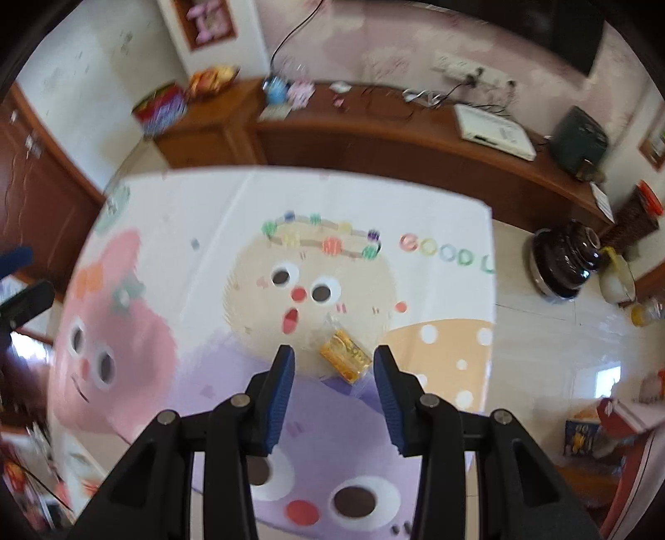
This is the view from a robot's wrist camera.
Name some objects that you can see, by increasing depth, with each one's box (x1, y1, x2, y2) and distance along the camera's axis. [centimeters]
yellow snack packet: [319, 321, 372, 384]; 20.3 cm
brown wooden cabinet: [155, 80, 264, 169]; 75.3 cm
dark brown ceramic pot: [528, 229, 580, 301]; 80.3 cm

